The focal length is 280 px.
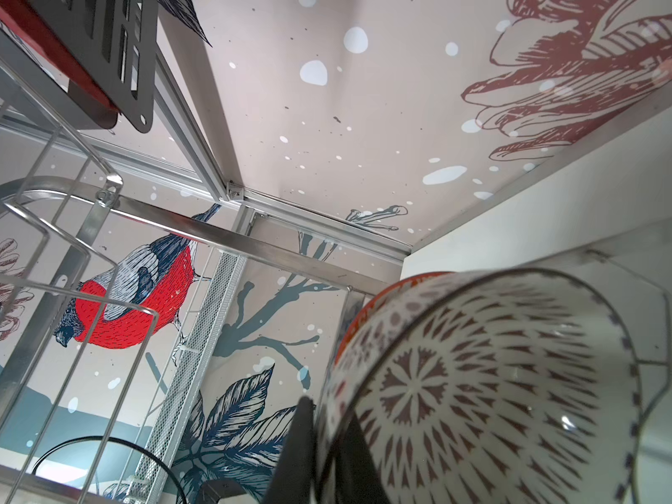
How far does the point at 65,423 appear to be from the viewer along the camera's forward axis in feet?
1.687

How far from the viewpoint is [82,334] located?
54.6 centimetres

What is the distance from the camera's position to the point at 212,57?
1.042 ft

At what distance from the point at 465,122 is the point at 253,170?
1.247ft

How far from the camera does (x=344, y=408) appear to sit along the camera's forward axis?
0.067m

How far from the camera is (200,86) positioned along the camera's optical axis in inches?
14.41

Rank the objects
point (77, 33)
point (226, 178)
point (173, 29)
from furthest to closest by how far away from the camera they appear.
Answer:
point (226, 178) → point (173, 29) → point (77, 33)

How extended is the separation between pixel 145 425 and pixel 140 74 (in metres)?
0.587

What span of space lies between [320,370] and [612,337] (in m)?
0.543

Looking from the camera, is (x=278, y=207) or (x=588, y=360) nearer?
(x=588, y=360)

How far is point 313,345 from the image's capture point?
598 millimetres

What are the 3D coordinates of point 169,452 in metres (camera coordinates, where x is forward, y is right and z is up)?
(0.498, -0.299, -0.334)

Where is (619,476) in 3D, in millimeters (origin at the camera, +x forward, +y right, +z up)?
(101, 96, -71)

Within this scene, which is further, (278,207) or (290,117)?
(278,207)

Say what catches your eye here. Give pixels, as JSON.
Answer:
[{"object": "orange-white patterned bowl", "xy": [490, 383]}]

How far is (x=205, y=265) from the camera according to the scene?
0.599m

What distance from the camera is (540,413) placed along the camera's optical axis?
11.9 centimetres

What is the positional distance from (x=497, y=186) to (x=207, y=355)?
53.9 cm
